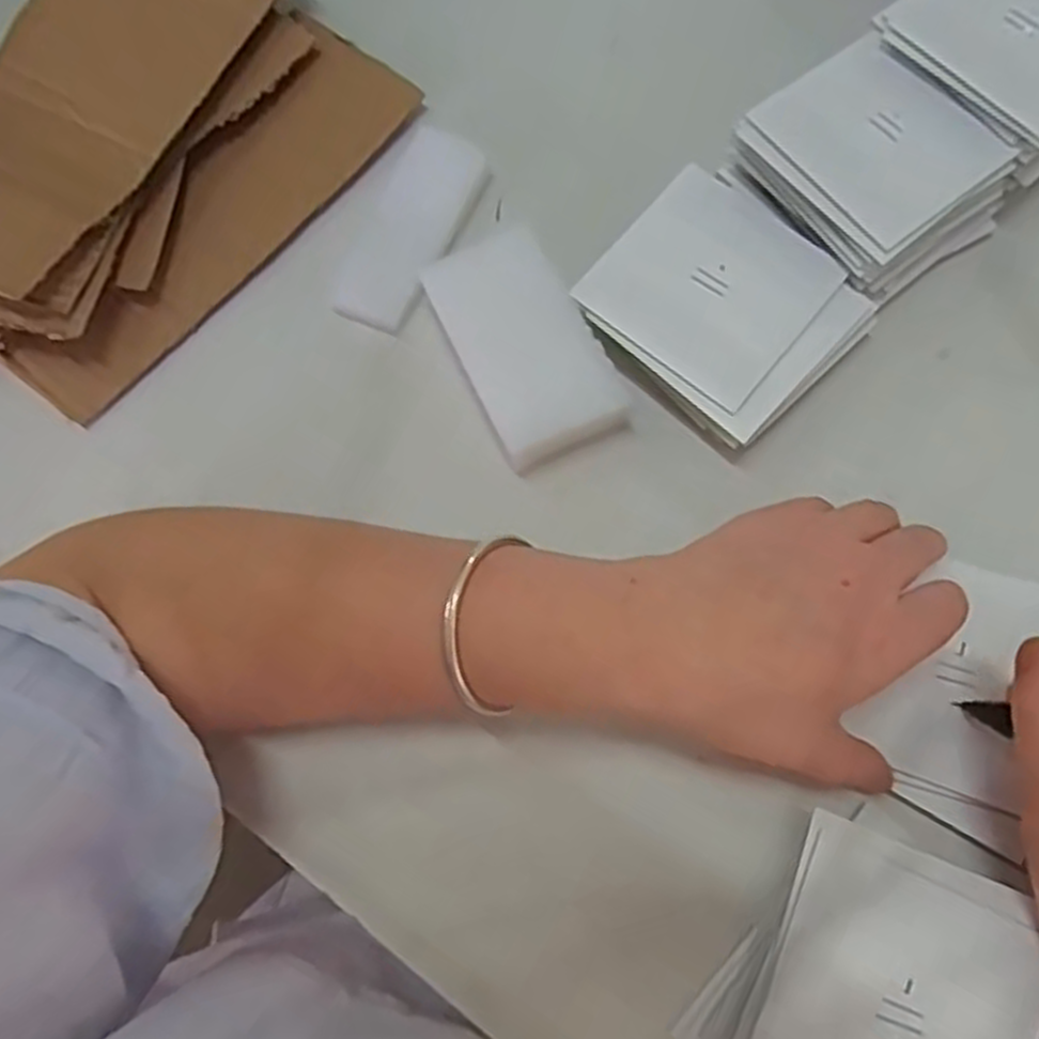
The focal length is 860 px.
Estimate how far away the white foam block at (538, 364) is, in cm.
37.9
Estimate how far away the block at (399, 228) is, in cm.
40.2
